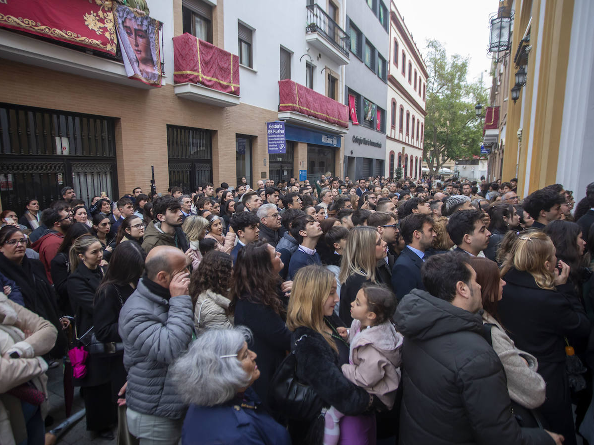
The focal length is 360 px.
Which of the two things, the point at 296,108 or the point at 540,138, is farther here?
the point at 296,108

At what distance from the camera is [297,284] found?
234 cm

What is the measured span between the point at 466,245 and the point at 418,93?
4206 centimetres

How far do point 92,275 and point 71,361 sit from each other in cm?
75

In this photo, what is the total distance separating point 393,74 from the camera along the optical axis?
30.7 metres

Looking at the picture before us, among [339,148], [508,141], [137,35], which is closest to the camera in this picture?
[137,35]

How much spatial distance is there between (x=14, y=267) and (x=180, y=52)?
339 inches

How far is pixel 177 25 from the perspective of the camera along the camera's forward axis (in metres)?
10.2

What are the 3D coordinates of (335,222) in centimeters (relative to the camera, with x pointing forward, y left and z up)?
(439, -48, 0)

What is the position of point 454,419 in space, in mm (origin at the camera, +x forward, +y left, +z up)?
(1708, -757, -948)

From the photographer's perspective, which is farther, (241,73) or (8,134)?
(241,73)

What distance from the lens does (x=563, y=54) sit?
677 cm

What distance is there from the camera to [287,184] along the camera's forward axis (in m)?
15.2

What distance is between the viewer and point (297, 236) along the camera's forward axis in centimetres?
427

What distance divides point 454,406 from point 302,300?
1.00m

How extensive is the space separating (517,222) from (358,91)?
20.6m

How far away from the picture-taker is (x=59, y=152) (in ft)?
26.1

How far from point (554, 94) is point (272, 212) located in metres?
6.15

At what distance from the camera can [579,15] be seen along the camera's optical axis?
6.15 m

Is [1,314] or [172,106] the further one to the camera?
[172,106]

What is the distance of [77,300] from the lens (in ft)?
10.5

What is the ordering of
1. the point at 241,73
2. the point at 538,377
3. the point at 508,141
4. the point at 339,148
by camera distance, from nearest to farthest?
the point at 538,377
the point at 241,73
the point at 508,141
the point at 339,148

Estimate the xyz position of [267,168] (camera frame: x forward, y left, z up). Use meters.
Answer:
(14.74, 1.22, 2.25)
